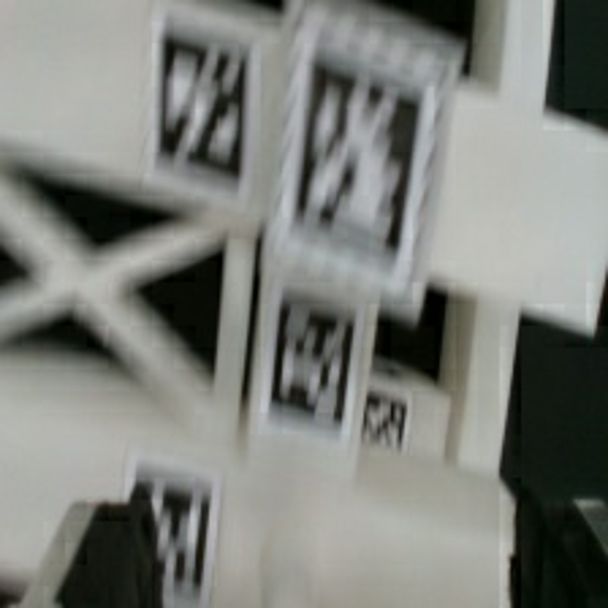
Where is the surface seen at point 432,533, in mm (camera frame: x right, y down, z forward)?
(36, 38, 123)

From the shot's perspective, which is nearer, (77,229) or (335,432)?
(335,432)

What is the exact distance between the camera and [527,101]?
178 millimetres

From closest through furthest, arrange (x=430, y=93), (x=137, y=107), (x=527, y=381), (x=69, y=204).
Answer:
(x=430, y=93), (x=137, y=107), (x=69, y=204), (x=527, y=381)

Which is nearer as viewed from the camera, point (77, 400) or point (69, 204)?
point (77, 400)

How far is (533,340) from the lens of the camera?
8.99 inches

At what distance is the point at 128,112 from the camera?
0.10 meters

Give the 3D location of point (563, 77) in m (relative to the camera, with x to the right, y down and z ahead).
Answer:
(0.125, -0.061, 0.210)

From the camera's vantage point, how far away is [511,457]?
23.6 centimetres

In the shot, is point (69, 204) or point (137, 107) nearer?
point (137, 107)

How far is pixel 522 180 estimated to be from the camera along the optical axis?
0.362 ft

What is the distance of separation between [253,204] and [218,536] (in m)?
0.05

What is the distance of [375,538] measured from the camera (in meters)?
0.12

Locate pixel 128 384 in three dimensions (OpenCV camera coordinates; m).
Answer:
(-0.053, 0.014, 0.128)

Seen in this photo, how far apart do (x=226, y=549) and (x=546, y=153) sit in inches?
4.06

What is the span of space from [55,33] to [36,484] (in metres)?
0.07

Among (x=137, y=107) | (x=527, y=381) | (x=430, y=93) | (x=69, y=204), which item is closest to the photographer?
(x=430, y=93)

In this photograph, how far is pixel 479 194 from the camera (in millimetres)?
110

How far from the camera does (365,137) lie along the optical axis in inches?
3.05

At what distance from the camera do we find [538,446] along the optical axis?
9.34 inches

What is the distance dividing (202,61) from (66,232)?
0.13 m

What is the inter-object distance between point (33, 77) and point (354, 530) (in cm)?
10.4

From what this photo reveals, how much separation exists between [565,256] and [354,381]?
0.194ft
